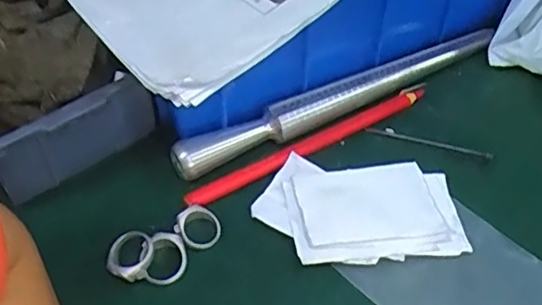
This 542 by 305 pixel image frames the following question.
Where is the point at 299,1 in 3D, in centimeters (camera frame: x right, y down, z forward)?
(1.4, -7.2, 28.3)

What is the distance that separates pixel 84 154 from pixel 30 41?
69mm

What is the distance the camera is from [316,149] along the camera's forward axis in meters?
0.346

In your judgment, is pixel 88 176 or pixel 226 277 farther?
pixel 88 176

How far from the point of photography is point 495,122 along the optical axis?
0.372 metres

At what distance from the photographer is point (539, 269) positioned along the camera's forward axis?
0.987ft

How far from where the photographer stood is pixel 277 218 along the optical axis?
1.009ft

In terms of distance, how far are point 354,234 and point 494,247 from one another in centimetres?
7.7

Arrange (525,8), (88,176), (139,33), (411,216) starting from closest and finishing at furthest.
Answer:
(139,33), (411,216), (88,176), (525,8)

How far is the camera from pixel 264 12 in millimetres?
283

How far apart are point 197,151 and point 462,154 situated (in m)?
0.157

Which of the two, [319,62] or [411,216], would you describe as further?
[319,62]

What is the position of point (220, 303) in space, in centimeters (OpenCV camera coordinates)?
(-2.5, 7.4, 29.0)

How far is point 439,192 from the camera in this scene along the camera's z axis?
1.081 feet

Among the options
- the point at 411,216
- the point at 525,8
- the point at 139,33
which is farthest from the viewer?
the point at 525,8

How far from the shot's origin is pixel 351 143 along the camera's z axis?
1.166 feet

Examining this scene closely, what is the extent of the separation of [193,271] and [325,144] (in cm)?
10.8

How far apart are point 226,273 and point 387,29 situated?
177 millimetres

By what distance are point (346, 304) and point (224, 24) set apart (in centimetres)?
14.3

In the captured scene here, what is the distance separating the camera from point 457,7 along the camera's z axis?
383 mm

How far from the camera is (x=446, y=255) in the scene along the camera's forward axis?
0.303 m

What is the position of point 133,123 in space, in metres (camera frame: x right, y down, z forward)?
(-0.079, -0.016, 0.338)
